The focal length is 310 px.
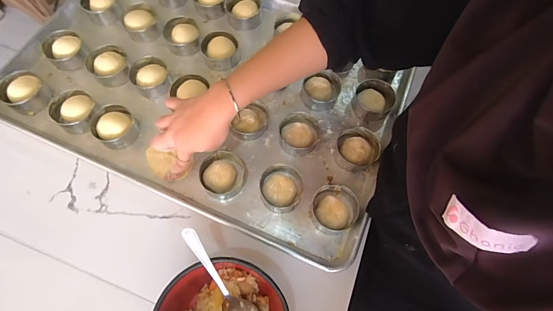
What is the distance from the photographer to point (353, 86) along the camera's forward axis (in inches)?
20.18

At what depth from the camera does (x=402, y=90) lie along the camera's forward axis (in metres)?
0.486

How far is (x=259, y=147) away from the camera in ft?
1.551

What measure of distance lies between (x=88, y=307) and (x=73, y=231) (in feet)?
0.336

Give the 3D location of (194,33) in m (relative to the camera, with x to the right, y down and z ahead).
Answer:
(-0.137, -0.203, 0.512)

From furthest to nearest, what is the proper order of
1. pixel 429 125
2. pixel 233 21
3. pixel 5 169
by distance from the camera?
pixel 233 21 > pixel 5 169 > pixel 429 125

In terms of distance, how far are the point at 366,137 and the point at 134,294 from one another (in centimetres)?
38.6

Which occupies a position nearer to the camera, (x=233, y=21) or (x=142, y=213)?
(x=142, y=213)

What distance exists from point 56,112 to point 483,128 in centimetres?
53.7

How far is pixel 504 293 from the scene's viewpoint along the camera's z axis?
0.173 meters

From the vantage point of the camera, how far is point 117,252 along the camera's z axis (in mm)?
412

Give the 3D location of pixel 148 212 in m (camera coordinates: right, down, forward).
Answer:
(-0.180, 0.080, 0.431)

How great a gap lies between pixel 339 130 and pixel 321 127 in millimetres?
28

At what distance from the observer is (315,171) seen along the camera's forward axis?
0.458 meters

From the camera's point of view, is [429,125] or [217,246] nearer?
[429,125]

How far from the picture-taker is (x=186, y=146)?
1.265ft

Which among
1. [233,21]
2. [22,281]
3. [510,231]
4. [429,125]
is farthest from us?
[233,21]

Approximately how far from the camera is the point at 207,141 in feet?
1.237

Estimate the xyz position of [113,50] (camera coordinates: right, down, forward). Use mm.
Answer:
(-268, -173, 503)

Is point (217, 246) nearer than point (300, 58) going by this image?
No

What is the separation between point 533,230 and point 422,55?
24.4 cm

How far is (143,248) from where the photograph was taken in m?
0.415

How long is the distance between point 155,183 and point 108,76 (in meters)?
0.190
